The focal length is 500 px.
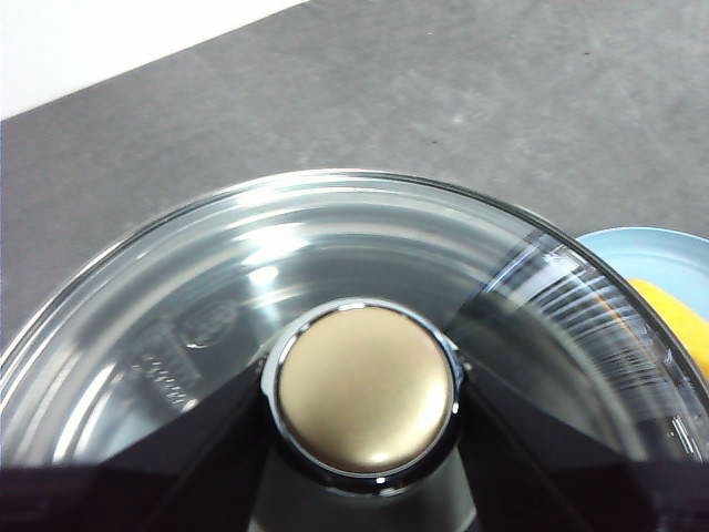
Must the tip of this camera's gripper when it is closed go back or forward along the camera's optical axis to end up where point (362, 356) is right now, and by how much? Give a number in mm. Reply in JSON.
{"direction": "back", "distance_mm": 31}

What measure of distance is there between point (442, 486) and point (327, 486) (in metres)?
0.039

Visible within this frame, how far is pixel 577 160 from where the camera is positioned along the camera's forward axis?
44.5cm

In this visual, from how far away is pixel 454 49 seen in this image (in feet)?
1.799

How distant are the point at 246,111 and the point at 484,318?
398 mm

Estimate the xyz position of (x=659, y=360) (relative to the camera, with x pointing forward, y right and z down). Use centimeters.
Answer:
(14.6, 8.6, 2.7)

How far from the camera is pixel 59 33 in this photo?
1.577 ft

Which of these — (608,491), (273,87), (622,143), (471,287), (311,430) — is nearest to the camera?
(608,491)

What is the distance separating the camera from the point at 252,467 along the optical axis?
0.105 metres

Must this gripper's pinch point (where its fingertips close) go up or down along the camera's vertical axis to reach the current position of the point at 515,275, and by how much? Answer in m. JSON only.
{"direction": "up", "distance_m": 0.024}

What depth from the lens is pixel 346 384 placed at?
0.099 meters

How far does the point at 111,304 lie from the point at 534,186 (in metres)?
0.359

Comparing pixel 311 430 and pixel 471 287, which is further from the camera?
pixel 471 287

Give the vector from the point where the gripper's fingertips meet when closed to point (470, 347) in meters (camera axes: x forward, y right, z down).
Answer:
(0.034, 0.036, 0.000)

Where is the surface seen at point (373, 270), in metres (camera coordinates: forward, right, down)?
(0.178, 0.004, 0.002)

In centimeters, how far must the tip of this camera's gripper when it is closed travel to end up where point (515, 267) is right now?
6.7

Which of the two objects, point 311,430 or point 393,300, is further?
point 393,300

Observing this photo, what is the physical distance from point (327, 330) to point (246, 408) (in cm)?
2.2

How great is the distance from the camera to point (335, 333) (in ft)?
0.344

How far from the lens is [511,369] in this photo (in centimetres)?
16.1

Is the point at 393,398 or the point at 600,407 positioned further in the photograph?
the point at 600,407

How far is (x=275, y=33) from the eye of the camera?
574 mm

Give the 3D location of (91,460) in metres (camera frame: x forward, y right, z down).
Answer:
(0.146, -0.078, 0.056)

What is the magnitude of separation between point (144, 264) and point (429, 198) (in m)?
0.099

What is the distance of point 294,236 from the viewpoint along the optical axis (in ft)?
0.586

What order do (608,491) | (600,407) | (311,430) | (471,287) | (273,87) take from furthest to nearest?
1. (273,87)
2. (471,287)
3. (600,407)
4. (311,430)
5. (608,491)

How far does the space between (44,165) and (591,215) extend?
474 mm
